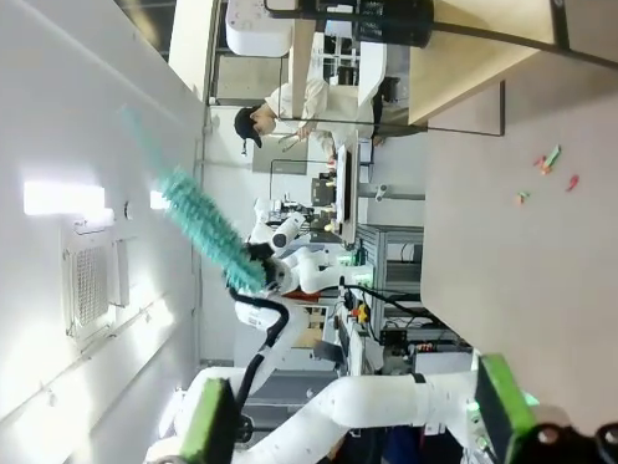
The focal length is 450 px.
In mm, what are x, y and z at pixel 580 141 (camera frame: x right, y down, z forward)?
(375, -129, 544)

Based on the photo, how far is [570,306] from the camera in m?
0.542

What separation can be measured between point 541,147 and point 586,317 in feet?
1.031

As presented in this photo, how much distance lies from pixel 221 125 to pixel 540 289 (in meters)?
4.906

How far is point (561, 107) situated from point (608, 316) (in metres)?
0.333

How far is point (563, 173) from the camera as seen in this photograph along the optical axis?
59.5 centimetres

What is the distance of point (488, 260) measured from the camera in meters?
0.895

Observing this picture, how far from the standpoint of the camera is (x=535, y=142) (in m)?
0.701

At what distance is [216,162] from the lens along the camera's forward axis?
5168 millimetres

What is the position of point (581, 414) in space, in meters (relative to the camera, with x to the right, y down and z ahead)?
(0.340, 0.230, 0.465)

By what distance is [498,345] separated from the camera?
0.792 metres

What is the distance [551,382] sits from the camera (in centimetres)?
56.0

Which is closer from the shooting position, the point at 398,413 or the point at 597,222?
the point at 597,222

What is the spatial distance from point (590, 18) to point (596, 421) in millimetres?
524

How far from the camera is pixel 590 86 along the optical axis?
50.5 centimetres

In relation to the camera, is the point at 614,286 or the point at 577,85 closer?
the point at 614,286

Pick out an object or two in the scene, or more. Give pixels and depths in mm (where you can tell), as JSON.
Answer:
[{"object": "duster", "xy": [192, 214]}, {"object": "scraps", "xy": [545, 166], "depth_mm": 658}, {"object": "shelf", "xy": [491, 4]}]
